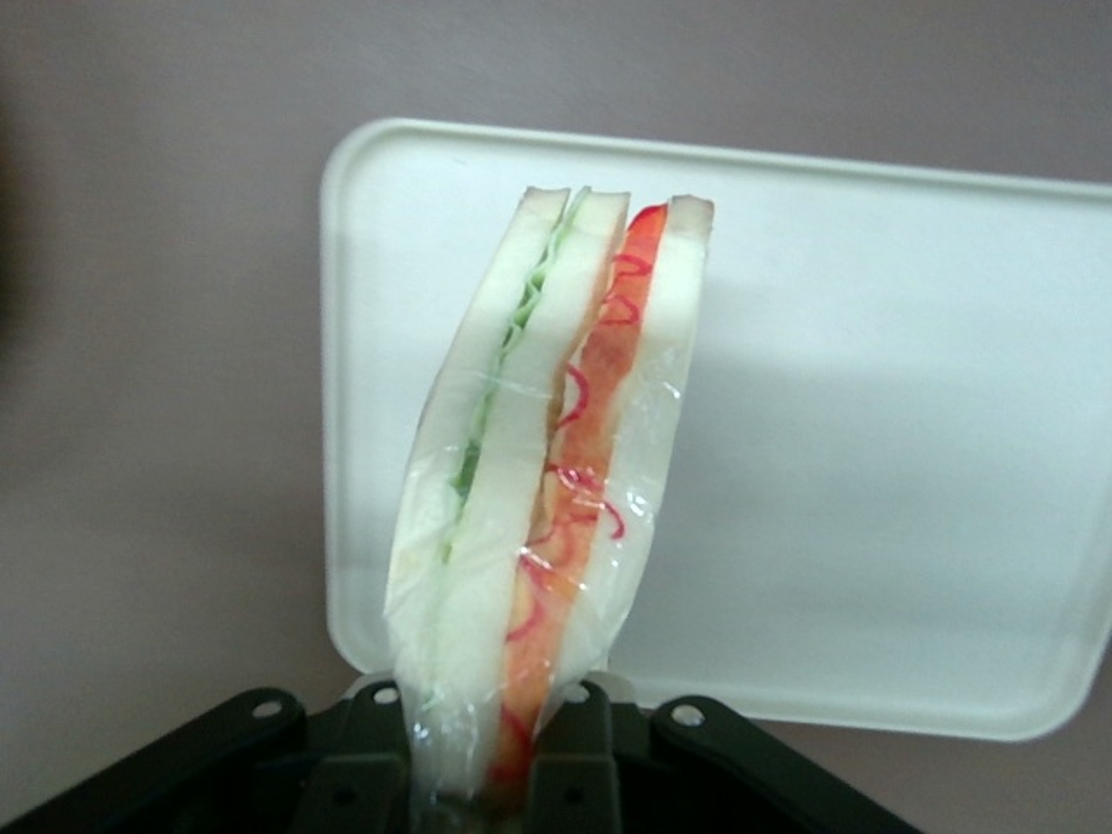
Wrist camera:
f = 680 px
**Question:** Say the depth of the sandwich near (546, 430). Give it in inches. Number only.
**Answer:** 4.9

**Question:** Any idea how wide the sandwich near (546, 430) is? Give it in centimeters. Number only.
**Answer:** 4.6

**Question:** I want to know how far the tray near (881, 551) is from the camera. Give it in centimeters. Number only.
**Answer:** 32.2

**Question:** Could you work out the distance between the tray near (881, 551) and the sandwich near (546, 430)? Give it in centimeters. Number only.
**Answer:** 25.8

